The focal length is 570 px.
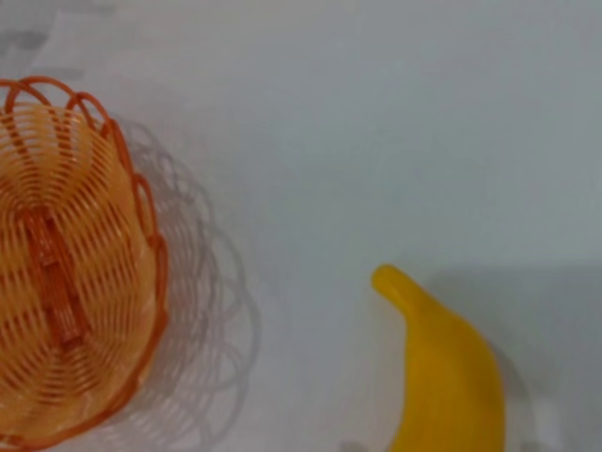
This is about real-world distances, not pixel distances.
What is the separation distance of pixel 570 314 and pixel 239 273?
14.2 centimetres

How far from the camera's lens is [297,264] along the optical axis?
10.28 inches

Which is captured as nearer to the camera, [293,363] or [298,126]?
[293,363]

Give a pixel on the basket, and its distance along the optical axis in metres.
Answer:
(76, 265), 0.270 metres

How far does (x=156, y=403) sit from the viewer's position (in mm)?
243

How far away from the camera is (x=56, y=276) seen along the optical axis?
0.268 metres

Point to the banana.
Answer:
(451,378)

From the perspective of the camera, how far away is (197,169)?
0.295 metres

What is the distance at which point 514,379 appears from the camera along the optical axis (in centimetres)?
22.3

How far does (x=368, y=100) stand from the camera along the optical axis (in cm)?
29.7

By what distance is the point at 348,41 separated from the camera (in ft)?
1.041

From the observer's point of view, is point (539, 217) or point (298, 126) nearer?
point (539, 217)

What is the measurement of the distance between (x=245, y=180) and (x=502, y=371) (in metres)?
0.148

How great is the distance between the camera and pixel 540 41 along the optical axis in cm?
29.5

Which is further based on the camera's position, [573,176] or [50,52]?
[50,52]

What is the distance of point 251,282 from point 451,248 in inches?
3.59

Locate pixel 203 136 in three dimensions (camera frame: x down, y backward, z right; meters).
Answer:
(-0.049, -0.304, -0.055)

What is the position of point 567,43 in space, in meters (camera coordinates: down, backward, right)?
(-0.093, -0.291, 0.132)

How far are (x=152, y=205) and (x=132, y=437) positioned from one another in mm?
106
